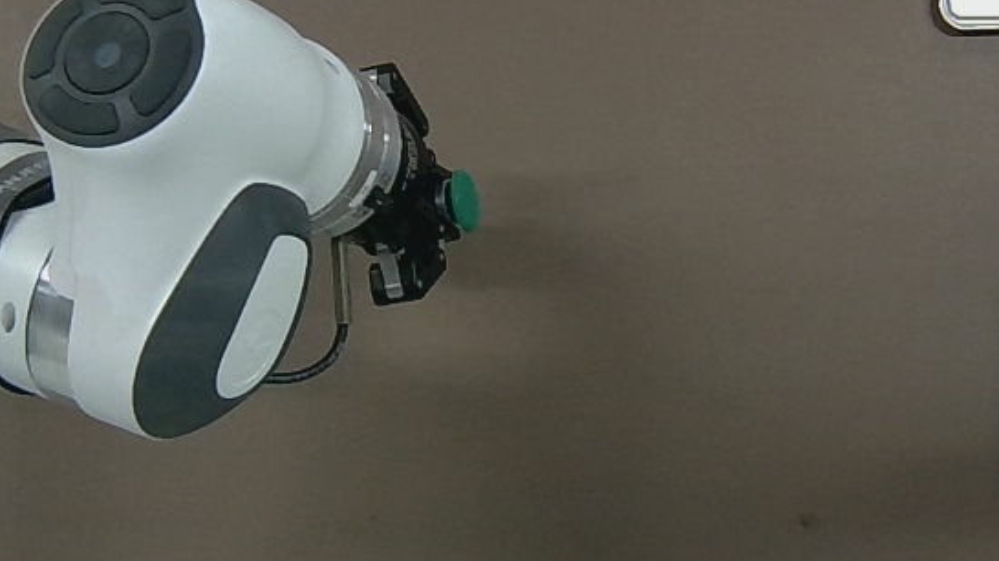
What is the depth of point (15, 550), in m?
0.820
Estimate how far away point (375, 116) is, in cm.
57.5
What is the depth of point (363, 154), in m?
0.560
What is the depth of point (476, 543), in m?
0.839
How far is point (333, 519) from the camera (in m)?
0.838
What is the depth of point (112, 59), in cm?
44.0
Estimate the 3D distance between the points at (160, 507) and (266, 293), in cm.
41.1
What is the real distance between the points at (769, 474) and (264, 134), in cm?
47.8
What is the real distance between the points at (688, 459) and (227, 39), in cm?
48.9
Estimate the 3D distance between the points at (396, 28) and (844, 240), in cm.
34.1
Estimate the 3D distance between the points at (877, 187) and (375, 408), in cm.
37.1
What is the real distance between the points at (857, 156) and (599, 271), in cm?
19.3
